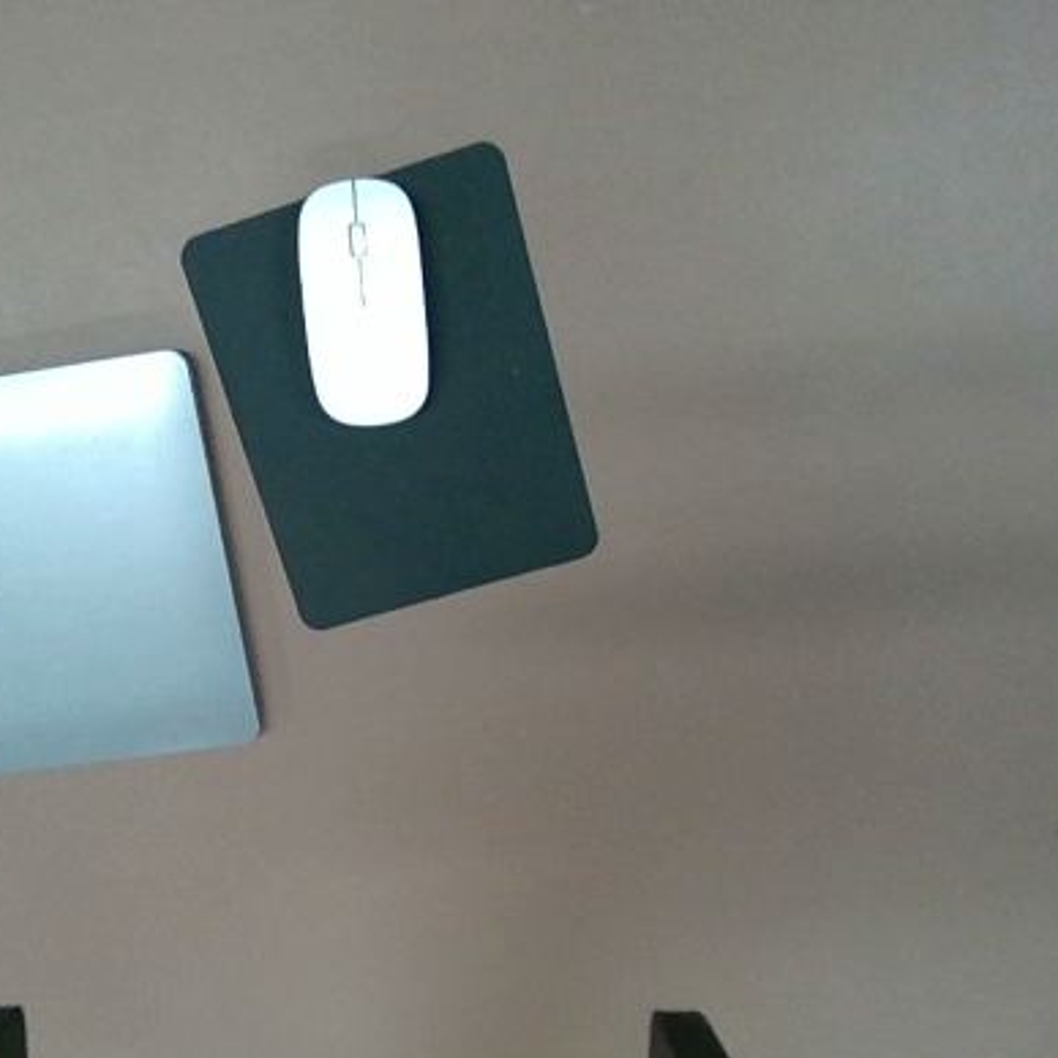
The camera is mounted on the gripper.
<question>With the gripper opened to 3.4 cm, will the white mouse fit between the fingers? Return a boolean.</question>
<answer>false</answer>
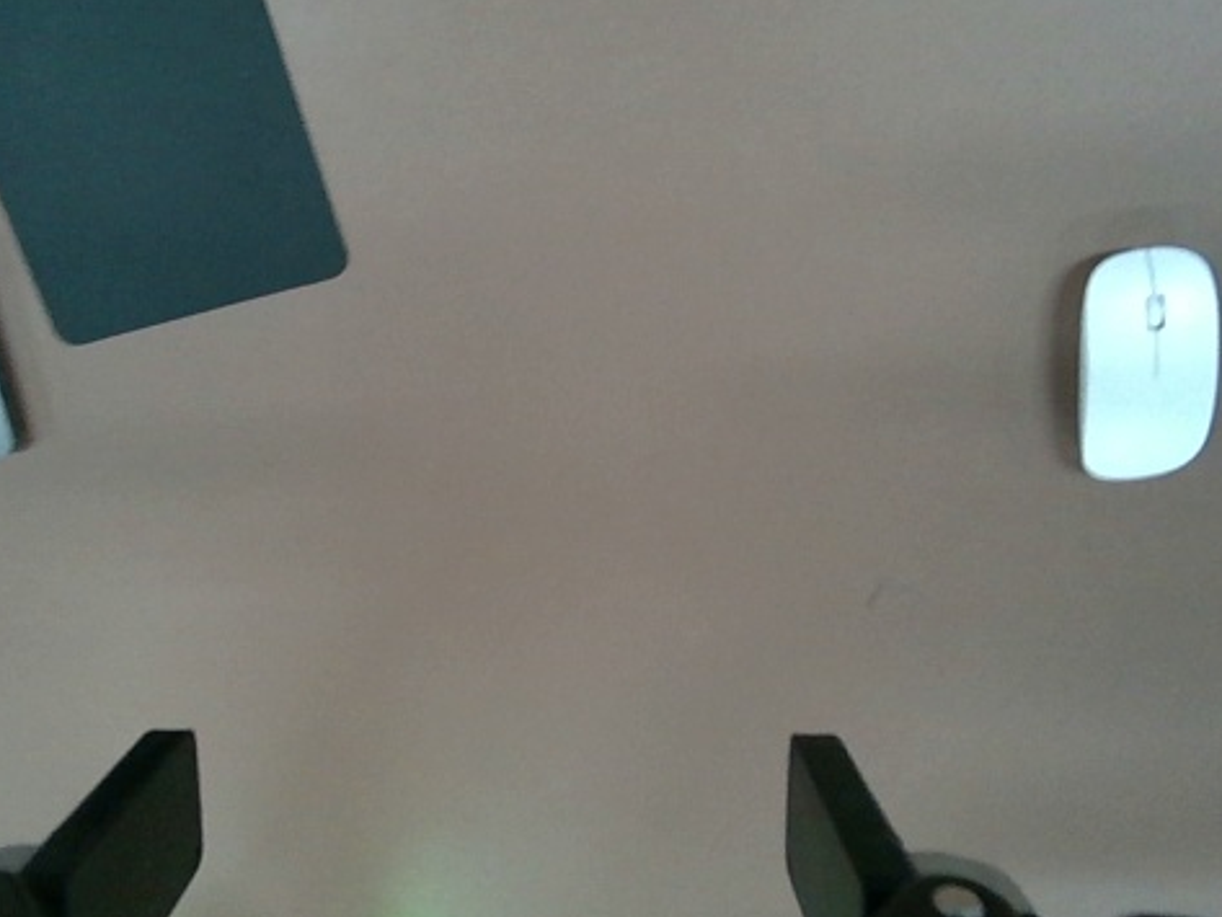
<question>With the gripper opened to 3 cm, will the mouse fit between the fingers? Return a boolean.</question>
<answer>false</answer>
